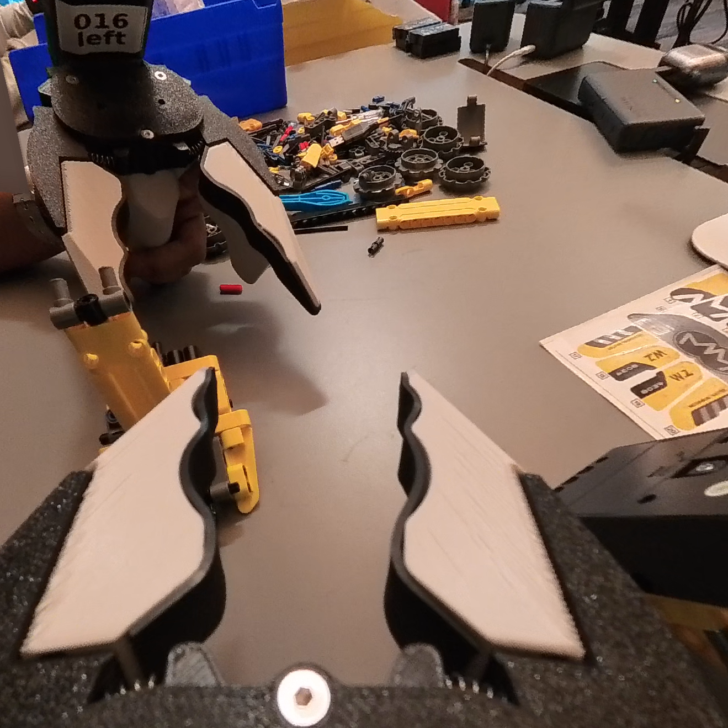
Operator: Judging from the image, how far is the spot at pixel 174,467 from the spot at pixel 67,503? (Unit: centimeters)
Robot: 2.0cm
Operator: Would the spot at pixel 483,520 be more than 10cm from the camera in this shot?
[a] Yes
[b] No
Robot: b
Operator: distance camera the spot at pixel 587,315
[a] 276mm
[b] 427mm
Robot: a
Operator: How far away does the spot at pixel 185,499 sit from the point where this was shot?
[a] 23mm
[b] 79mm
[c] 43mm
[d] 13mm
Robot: b
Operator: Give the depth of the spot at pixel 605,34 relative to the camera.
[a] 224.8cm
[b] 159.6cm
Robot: a
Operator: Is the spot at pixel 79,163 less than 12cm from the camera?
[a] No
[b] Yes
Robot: a
